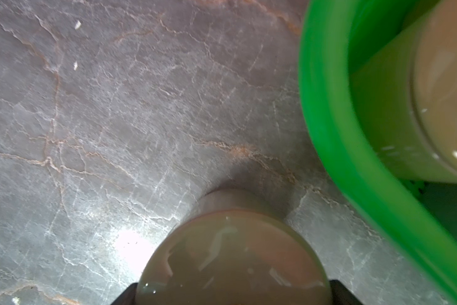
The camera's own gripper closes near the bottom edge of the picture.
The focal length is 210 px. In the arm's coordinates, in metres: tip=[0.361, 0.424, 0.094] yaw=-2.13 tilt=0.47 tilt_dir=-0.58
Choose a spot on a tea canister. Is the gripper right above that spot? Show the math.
Tea canister: at (233, 277)
Where the gripper would land: (232, 295)
Offset right in the image: about -0.001 m
Offset up in the image: about 0.016 m
Image right, in the arm's axes = (cos(yaw), sin(yaw)) = (cos(-2.13), sin(-2.13)) = (-0.531, -0.848)
Image up, in the arm's axes = (-sin(yaw), cos(yaw)) = (0.848, -0.531)
Move = offset right * image right + offset up * image up = -0.001 * (-0.531, -0.848) + 0.016 * (0.848, -0.531) = (0.014, -0.008) m
Goal = tip + move = (0.361, 0.424) + (0.014, -0.008) = (0.375, 0.416) m
Length of the move = sqrt(0.014^2 + (-0.008)^2) = 0.016 m
Lined up (within 0.02 m)? 0.016 < 0.02, so yes
